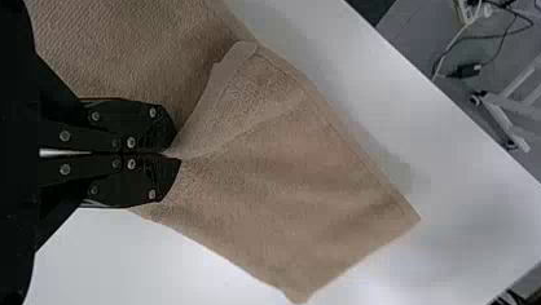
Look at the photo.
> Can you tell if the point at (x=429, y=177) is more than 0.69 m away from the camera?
no
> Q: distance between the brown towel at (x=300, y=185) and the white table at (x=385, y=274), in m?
0.219 m
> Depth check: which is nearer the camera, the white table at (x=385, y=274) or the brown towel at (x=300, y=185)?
the brown towel
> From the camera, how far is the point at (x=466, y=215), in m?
0.367 m
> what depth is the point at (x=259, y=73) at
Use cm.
21.0 cm
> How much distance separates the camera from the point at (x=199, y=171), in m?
0.232 m
